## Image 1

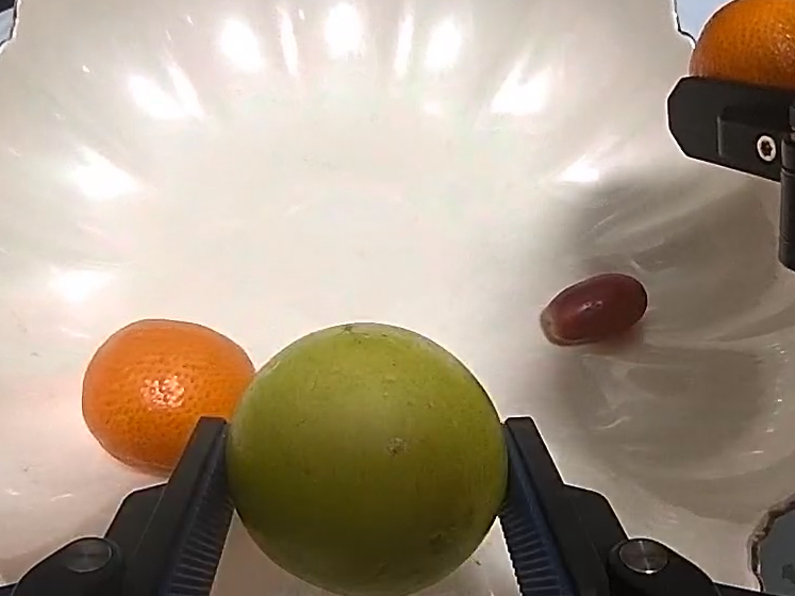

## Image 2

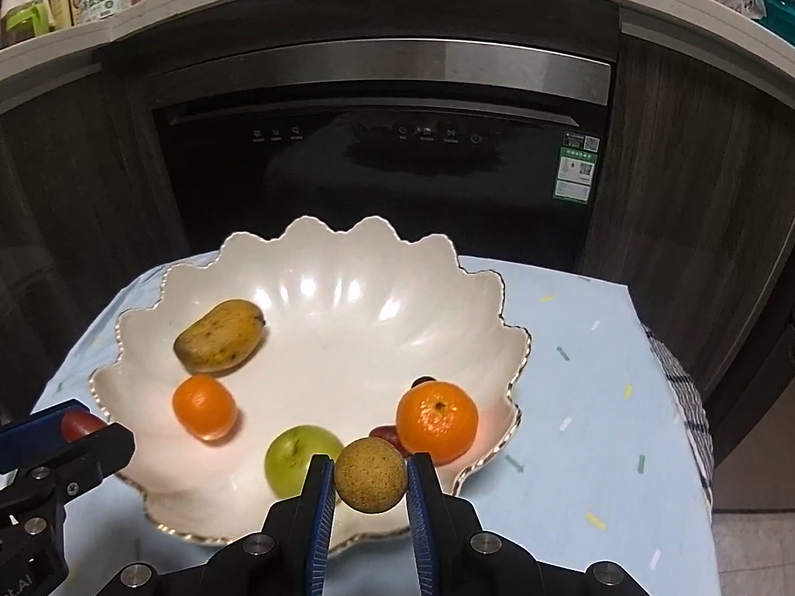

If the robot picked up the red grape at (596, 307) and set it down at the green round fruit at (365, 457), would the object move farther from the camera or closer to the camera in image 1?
closer
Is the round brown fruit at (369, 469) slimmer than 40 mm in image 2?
yes
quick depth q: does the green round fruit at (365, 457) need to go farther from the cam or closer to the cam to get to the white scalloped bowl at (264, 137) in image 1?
farther
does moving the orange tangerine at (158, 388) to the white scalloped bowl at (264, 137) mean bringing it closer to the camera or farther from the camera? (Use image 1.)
farther
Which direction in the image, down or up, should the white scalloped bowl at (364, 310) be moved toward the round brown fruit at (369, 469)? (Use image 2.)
down
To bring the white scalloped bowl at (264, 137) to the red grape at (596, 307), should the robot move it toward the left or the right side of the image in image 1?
right
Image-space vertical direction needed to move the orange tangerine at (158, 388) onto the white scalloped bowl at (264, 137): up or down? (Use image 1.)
up
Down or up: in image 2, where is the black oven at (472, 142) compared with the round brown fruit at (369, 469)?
up
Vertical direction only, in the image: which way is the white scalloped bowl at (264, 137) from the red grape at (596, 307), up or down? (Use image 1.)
up
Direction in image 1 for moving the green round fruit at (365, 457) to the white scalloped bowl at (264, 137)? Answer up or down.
up
